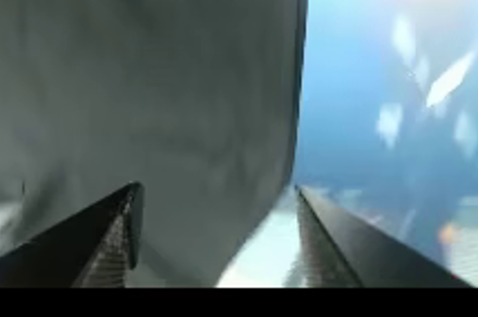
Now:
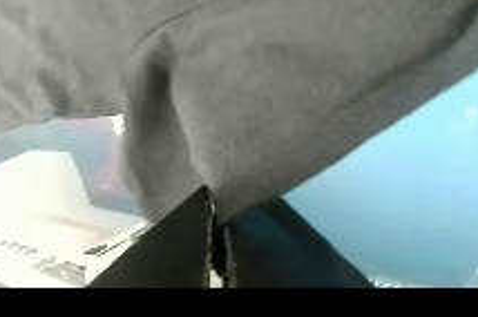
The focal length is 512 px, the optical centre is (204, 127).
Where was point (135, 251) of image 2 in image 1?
on the gripper
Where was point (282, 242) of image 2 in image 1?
on the gripper
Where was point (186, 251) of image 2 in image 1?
on the gripper
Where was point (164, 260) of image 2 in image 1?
on the gripper
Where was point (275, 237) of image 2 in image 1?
on the gripper
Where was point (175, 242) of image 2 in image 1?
on the gripper
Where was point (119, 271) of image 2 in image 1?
on the gripper
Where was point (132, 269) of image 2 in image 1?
on the gripper
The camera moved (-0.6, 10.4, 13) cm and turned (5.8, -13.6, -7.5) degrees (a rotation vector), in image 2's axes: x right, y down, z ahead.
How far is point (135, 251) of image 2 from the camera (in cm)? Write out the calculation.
In image 1: it moves with the camera, so can't triangulate
Estimated depth ≈ 11.4 cm
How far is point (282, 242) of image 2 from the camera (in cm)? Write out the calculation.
In image 1: it moves with the camera, so can't triangulate
Estimated depth ≈ 12.0 cm
